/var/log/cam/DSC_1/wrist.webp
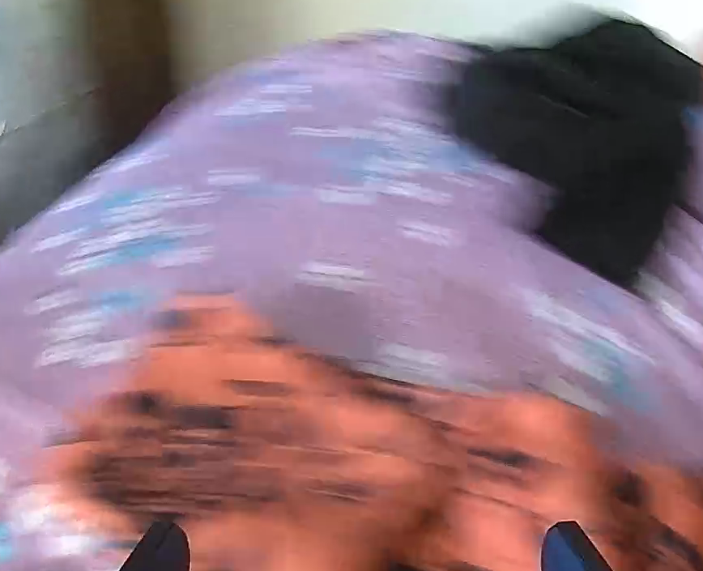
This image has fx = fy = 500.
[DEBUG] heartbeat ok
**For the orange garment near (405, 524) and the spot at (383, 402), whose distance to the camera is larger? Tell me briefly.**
The spot at (383, 402).

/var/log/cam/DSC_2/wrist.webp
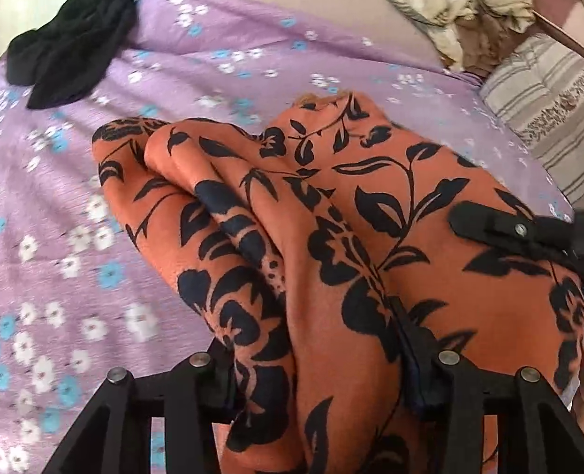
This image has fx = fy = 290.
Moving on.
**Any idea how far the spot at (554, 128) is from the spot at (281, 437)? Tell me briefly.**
About 765 millimetres, straight-line.

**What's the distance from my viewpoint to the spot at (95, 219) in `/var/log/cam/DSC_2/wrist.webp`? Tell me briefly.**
The spot at (95, 219) in `/var/log/cam/DSC_2/wrist.webp` sits about 206 millimetres away.

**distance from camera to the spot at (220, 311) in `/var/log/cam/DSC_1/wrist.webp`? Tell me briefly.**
It's 225 millimetres away.

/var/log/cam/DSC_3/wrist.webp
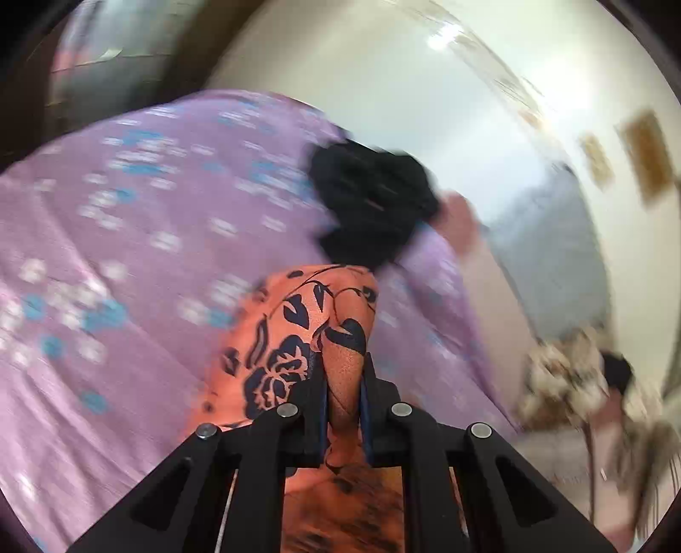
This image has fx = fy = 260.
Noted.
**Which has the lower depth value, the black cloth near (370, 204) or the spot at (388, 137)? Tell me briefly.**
Going with the black cloth near (370, 204).

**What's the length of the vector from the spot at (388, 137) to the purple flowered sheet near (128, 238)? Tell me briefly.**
approx 720 millimetres

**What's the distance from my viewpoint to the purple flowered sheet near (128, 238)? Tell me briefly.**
184 millimetres or so.

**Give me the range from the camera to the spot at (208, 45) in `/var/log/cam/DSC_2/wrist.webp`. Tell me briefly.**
I'd say 406 millimetres.

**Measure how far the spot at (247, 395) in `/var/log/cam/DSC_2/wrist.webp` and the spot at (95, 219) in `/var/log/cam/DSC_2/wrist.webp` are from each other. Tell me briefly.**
Best guess: 212 millimetres.

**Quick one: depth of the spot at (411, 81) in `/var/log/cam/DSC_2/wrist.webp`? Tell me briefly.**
Approximately 501 millimetres.

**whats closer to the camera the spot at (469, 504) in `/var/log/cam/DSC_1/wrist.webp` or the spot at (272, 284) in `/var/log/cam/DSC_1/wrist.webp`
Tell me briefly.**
The spot at (469, 504) in `/var/log/cam/DSC_1/wrist.webp` is closer.

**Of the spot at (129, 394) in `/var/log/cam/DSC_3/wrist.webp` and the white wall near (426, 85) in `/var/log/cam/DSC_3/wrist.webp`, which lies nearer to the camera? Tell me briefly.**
I'd say the spot at (129, 394) in `/var/log/cam/DSC_3/wrist.webp`.

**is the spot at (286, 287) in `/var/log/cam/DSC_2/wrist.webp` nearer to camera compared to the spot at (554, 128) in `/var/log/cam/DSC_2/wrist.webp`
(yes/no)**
yes

